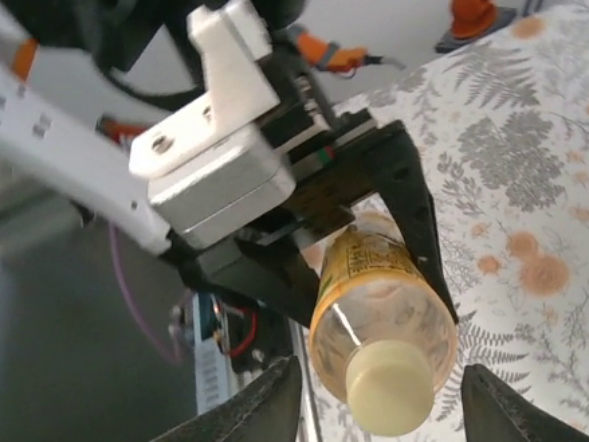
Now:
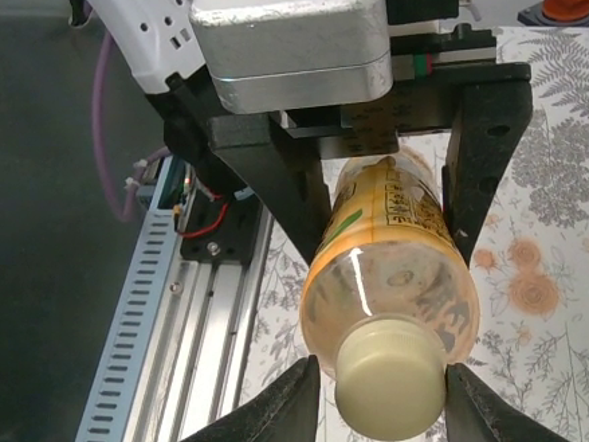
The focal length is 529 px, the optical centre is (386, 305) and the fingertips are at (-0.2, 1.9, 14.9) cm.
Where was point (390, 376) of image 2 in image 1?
[381, 383]
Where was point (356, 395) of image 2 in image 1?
[363, 407]
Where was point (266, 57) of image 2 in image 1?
[204, 205]
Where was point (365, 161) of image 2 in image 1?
[334, 237]
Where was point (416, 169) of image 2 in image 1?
[375, 226]
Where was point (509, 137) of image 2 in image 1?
[412, 175]
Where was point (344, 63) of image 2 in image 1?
[255, 186]
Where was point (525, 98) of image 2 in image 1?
[405, 143]
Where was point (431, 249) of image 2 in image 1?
[387, 281]
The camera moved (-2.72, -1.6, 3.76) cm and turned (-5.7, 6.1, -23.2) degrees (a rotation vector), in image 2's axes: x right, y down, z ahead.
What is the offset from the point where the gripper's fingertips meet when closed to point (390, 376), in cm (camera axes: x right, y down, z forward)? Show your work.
Same point in image 1: (381, 383)
Lens distortion: small
Corrected for the turn = (381, 383) rotated by (5.7, -6.1, 23.2) degrees = (306, 312)
Shift in x = 306 - 390 = -84 px
Pixels from centre = 306 - 386 = -80 px
Depth = (focal length × move right - pixels from centre × move ahead) / shift = (529 × (-2.72) - (-80) × 3.76) / (-84) = (-1438.88 - (-300.8)) / (-84) = -1138.08 / (-84) = 13.5 cm
Right of the camera = (x - centre x) × depth / focal length = (390 - 386) × 13.5 / 529 = 0.1 cm
Down from the camera = (y - centre y) × depth / focal length = (376 - 305) × 13.5 / 529 = 1.8 cm
Offset = (right, down, depth) - fingertips = (0.1, 1.8, 13.5) - (-0.2, 1.9, 14.9) = (0.3, -0.1, -1.4) cm
Would closing now pinch that exact spot? maybe
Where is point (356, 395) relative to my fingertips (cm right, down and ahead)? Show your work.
Same point in image 1: (363, 407)
Lens distortion: small
Corrected for the turn = (363, 407) rotated by (5.7, -6.1, 23.2) degrees = (280, 327)
Shift in x = 280 - 356 = -76 px
Pixels from centre = 280 - 386 = -106 px
Depth = (focal length × move right - pixels from centre × move ahead) / shift = (529 × (-2.72) - (-106) × 3.76) / (-76) = (-1438.88 - (-398.56)) / (-76) = -1040.32 / (-76) = 13.7 cm
Right of the camera = (x - centre x) × depth / focal length = (356 - 386) × 13.7 / 529 = -0.8 cm
Down from the camera = (y - centre y) × depth / focal length = (395 - 305) × 13.7 / 529 = 2.3 cm
Offset = (right, down, depth) - fingertips = (-0.8, 2.3, 13.7) - (-0.2, 1.9, 14.9) = (-0.6, 0.4, -1.2) cm
Would closing now pinch that exact spot? yes
